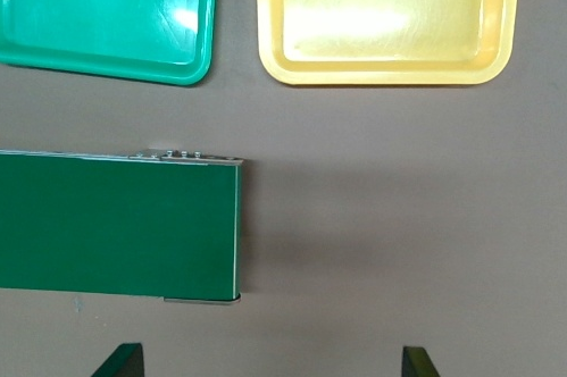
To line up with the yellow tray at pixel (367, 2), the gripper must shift right.
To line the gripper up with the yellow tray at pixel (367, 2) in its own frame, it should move 80 millimeters to the right and 231 millimeters up.
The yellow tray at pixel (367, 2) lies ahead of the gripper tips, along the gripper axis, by 335 millimeters.
